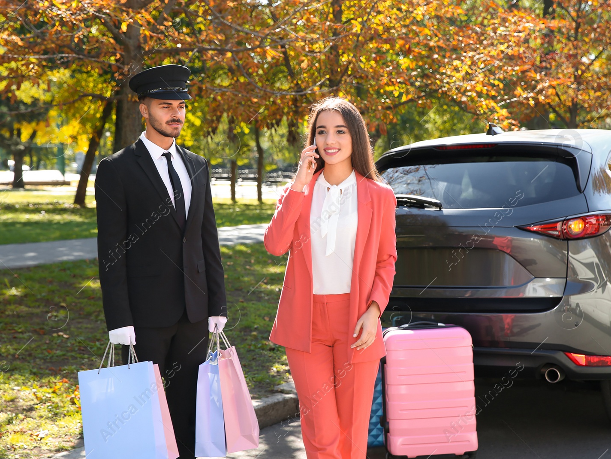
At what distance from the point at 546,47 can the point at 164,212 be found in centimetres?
1193

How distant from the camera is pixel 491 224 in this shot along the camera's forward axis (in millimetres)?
3980

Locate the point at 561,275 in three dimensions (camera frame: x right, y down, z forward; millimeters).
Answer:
(1500, 268, 3828)

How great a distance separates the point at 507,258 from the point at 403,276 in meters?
0.69

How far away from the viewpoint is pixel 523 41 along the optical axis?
1002 cm

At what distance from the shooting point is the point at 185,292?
3146 millimetres

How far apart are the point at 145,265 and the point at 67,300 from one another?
5.46m

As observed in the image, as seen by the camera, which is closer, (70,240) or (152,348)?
(152,348)

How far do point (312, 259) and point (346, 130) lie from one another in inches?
23.5

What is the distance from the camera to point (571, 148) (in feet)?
13.5

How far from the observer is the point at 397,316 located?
167 inches

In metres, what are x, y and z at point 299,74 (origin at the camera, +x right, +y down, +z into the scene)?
(-0.07, -2.07, 8.81)

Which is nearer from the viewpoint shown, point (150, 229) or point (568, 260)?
point (150, 229)

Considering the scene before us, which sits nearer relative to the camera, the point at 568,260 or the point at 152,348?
the point at 152,348

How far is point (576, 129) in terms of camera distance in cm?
471

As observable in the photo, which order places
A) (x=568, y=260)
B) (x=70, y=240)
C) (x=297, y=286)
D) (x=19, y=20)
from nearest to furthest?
(x=297, y=286)
(x=568, y=260)
(x=19, y=20)
(x=70, y=240)

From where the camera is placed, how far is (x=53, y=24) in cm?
647

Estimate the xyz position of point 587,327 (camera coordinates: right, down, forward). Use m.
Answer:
(1.63, 0.56, 3.78)

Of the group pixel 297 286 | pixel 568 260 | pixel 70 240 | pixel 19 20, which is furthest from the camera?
pixel 70 240

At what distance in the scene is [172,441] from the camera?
2.91 metres

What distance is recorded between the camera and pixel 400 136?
1061 inches

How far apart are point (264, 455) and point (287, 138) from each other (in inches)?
241

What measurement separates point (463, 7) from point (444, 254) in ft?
40.6
